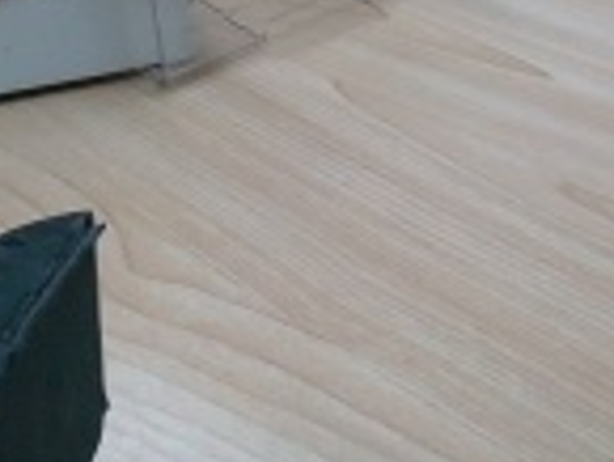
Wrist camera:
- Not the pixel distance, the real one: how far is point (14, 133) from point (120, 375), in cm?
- around 11.9 cm
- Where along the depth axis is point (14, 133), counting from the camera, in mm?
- around 309 mm
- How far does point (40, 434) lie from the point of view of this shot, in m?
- around 0.081 m
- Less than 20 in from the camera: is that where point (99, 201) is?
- yes
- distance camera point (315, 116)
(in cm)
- around 30.9 cm
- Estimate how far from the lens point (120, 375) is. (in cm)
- around 22.6 cm
